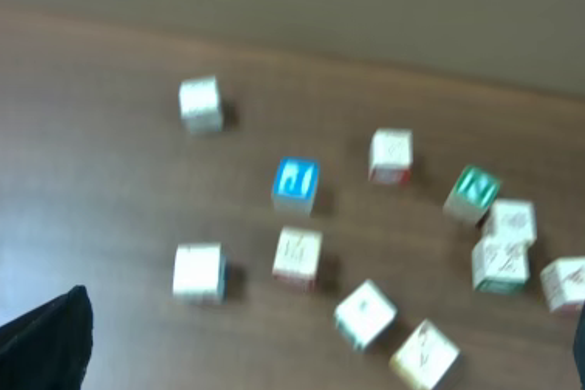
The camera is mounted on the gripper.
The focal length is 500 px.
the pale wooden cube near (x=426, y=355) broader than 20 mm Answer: yes
